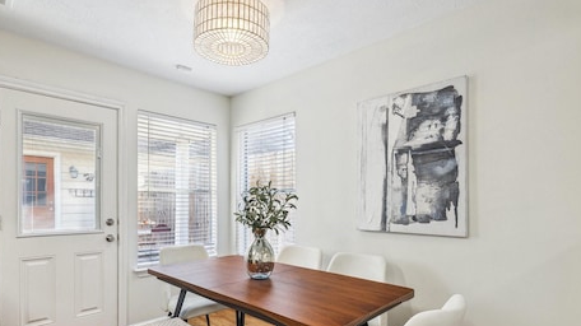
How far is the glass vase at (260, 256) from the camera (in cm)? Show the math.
Edges: (260, 227), (260, 279)
Real size: about 31.3 cm
Size in the image = 279 - 227 = 52 px
Focal length: about 330 px
Distance from the camera = focal length * real size / size in the image = 330 * 31.3 / 52 = 198.6 cm
